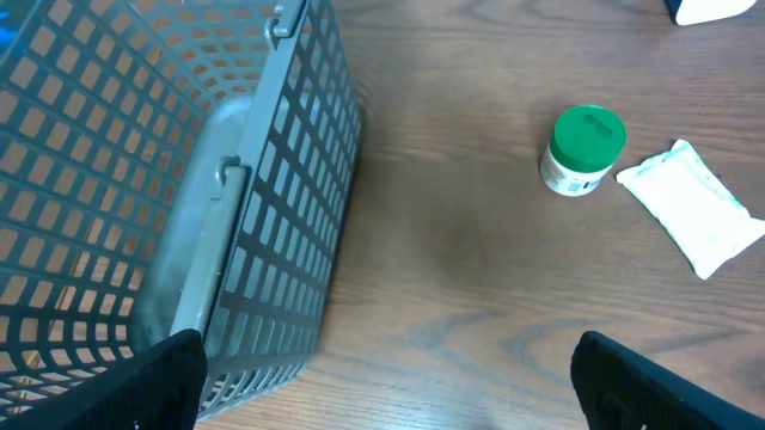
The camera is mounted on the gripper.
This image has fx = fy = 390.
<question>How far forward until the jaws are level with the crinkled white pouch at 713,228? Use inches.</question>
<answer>10.8</answer>
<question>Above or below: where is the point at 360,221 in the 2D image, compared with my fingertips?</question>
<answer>above</answer>
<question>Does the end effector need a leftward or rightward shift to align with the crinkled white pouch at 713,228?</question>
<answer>right</answer>
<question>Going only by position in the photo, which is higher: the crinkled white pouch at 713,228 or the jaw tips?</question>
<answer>the crinkled white pouch at 713,228</answer>
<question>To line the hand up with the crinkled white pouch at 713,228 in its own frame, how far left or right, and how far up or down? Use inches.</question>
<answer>right: 13.1, down: 4.4</answer>
